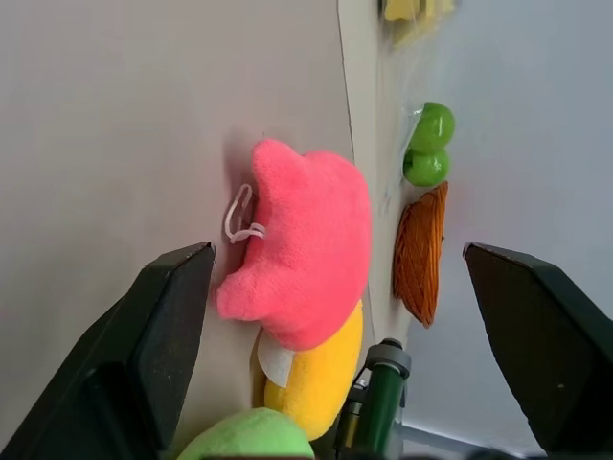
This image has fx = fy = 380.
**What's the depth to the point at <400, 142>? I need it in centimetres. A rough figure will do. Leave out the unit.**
49

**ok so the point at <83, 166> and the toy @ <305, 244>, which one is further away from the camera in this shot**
toy @ <305, 244>

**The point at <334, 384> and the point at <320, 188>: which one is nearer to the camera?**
point at <320, 188>

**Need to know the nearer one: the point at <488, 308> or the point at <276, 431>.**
point at <488, 308>

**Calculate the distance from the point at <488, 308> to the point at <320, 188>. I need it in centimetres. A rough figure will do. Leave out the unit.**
8

